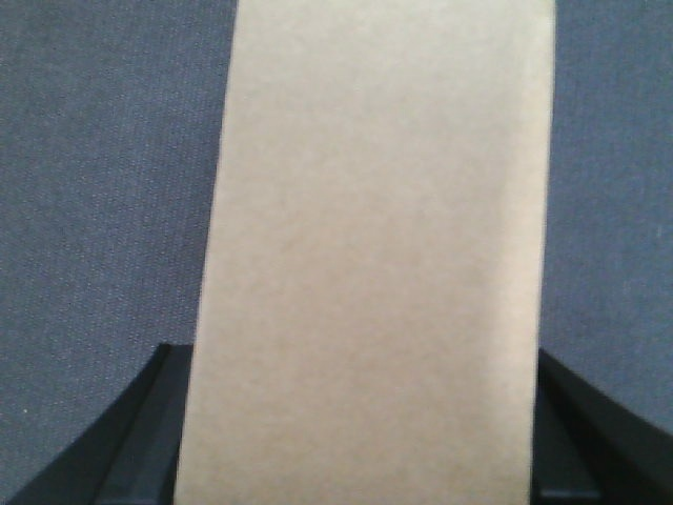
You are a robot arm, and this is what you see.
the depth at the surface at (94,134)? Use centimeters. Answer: Looks like 24.4 cm.
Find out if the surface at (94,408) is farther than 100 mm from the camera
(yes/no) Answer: Yes
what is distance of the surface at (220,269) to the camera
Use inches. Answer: Close to 3.0 in.
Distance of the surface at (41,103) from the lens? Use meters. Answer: The depth is 0.248 m.
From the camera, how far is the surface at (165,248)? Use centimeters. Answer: 24.4 cm, roughly.
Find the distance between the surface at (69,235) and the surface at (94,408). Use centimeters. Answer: Close to 7.8 cm.
